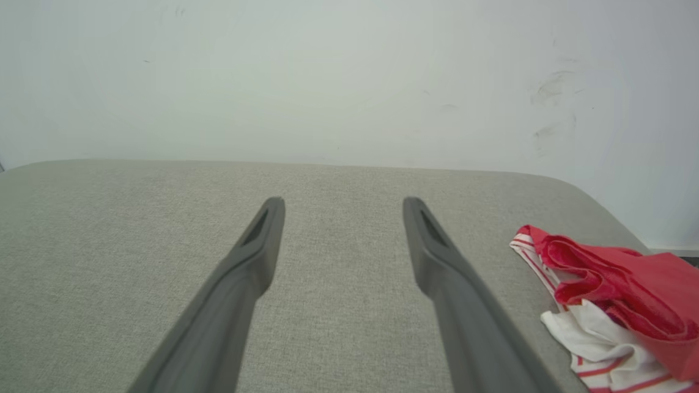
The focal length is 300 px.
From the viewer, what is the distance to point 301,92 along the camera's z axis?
24.50 inches

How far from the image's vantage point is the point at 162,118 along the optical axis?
677 millimetres

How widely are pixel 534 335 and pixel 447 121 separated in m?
0.470

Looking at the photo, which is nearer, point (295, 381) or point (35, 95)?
point (295, 381)

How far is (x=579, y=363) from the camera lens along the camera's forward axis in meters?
0.228

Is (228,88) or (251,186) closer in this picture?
(251,186)

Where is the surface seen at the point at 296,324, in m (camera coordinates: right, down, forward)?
(-0.045, 0.108, 0.253)

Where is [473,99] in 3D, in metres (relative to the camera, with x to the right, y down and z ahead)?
(0.251, -0.197, 0.604)

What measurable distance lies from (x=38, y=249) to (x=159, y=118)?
17.35 inches

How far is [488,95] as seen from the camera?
59.7 centimetres

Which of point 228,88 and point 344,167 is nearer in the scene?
point 344,167

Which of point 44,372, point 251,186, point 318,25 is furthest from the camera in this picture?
point 318,25

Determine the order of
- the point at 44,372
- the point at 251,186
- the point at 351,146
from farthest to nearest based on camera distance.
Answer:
the point at 351,146 > the point at 251,186 > the point at 44,372

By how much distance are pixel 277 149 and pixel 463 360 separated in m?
0.674

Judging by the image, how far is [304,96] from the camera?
24.70 inches

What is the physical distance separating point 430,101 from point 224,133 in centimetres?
46.7

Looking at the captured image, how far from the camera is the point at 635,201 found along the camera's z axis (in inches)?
26.92

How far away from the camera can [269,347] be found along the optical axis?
9.36 inches

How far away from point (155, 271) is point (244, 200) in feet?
0.470

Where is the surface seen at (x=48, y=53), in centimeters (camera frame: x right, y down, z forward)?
(-68.9, -32.6, 62.1)

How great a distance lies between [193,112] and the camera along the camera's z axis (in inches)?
26.15

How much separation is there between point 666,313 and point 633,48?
56.8cm

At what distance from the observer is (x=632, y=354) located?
8.46 inches
